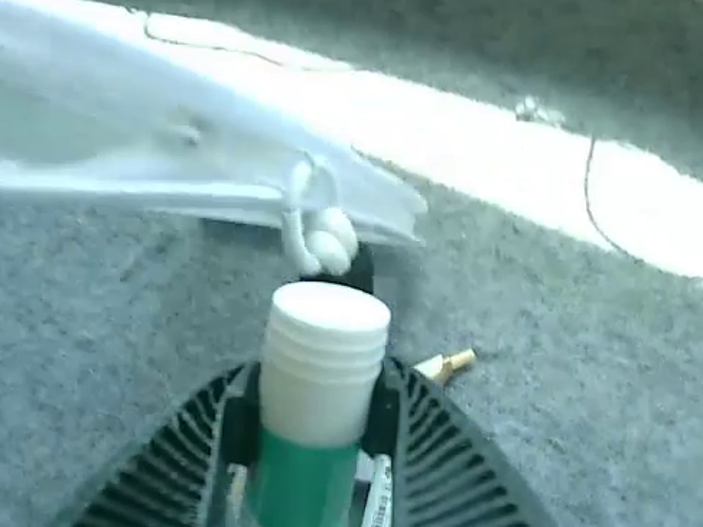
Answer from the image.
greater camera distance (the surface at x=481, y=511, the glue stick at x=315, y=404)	The glue stick at x=315, y=404
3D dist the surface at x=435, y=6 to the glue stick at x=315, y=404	37.6 centimeters
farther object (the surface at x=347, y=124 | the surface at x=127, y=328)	The surface at x=347, y=124
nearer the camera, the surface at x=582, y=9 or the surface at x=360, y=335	The surface at x=360, y=335
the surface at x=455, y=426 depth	10.6 centimeters
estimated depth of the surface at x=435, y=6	42.9 centimeters
